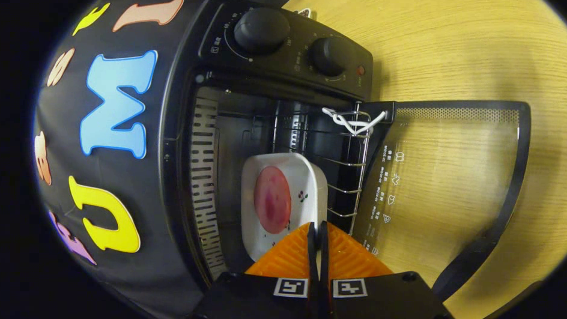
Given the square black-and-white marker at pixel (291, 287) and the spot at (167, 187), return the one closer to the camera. the square black-and-white marker at pixel (291, 287)
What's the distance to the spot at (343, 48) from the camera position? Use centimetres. 13 cm
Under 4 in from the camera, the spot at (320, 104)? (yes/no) no
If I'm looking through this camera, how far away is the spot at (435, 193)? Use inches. 5 in
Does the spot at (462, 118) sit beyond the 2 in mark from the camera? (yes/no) yes
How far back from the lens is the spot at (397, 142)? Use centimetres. 16 cm
